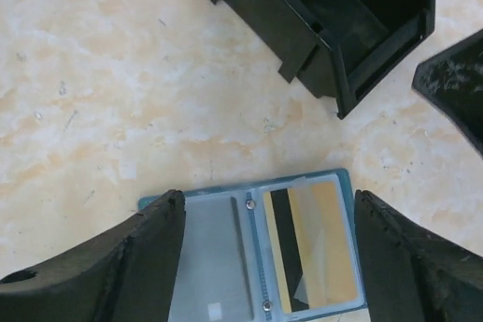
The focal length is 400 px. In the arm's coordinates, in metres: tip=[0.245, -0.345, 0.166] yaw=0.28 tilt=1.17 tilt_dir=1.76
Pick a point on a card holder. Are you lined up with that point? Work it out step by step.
Card holder: at (268, 274)
Where the gripper would land if lowered vertically: (226, 234)
Offset right in the image ≈ 0.031 m
Offset up in the image ≈ -0.028 m
Image right, in the arm's axes = (cos(yaw), sin(yaw)) = (cos(0.28), sin(0.28)) = (0.961, 0.276)
Image up, in the arm's axes = (-sin(yaw), cos(yaw)) = (-0.276, 0.961)
Move = offset right × image right + offset up × image up = 0.031 × (0.961, 0.276) + (-0.028) × (-0.276, 0.961) = (0.038, -0.018) m
Goal = tip + move = (0.245, -0.345) + (0.038, -0.018) = (0.283, -0.363) m
Length of the move = √(0.038² + (-0.018)²) = 0.042 m
Lined up (within 0.02 m)? 0.042 ≥ 0.02, so no
